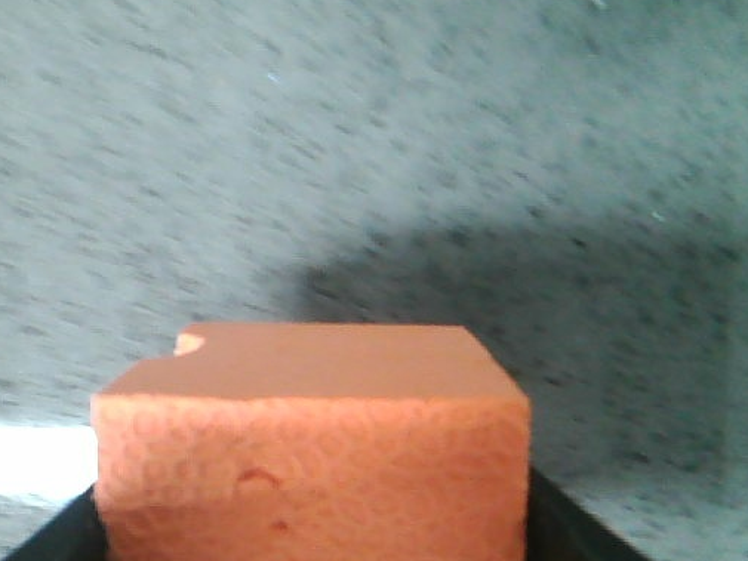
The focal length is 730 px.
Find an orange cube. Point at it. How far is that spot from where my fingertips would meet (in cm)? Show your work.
Where the fingertips would meet: pixel (329, 518), depth ≈ 11.7 cm
Orange cube: pixel (310, 490), depth ≈ 9.8 cm
Forward = object depth - fingertip depth = 9.8 - 11.7 = -1.9 cm
Right of the fingertips ≈ -0.3 cm
Down from the fingertips ≈ -0.9 cm
Distance = √(forward² + right² + down²) = √((-1.9)² + (-0.3)² + (-0.9)²) = 2.1 cm
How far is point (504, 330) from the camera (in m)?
0.183
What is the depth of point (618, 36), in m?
0.174
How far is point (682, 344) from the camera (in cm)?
17.8
